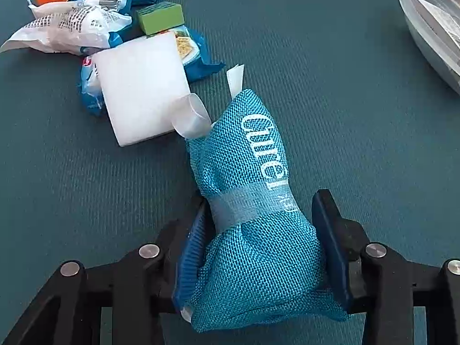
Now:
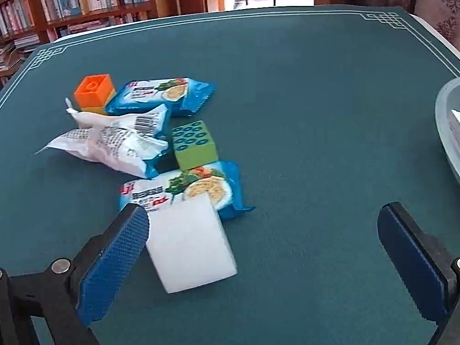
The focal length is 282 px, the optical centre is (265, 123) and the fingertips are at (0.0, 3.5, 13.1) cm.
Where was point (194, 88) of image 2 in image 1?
out of view
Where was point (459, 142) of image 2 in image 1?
[426, 20]
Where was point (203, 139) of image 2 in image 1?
[168, 5]
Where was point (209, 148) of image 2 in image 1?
[176, 9]
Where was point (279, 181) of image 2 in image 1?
[247, 47]
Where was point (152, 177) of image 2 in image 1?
[116, 44]
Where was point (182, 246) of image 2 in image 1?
[138, 82]
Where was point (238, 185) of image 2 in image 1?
[205, 49]
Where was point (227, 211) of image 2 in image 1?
[194, 68]
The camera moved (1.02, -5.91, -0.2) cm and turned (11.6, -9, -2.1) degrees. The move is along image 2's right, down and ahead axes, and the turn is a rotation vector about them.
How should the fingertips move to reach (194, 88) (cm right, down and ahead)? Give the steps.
In image 1: out of view, so can't triangulate
Depth by eye ≈ 28.3 cm
Right of the camera ≈ -7.3 cm
Down from the camera ≈ -3.7 cm
Offset = (right, down, depth) - fingertips = (-7.3, -3.7, 28.3) - (0.0, 3.5, 13.1) = (-7.3, -7.2, 15.2) cm
Would closing now pinch that exact spot? no
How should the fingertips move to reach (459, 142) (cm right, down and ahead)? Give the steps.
In image 1: (426, 20)
Lens distortion: too large to triangulate
Depth by eye ≈ 19.8 cm
Right of the camera ≈ 16.5 cm
Down from the camera ≈ 1.6 cm
Offset = (right, down, depth) - fingertips = (16.5, 1.6, 19.8) - (0.0, 3.5, 13.1) = (16.5, -1.9, 6.7) cm
Would closing now pinch that exact spot? no
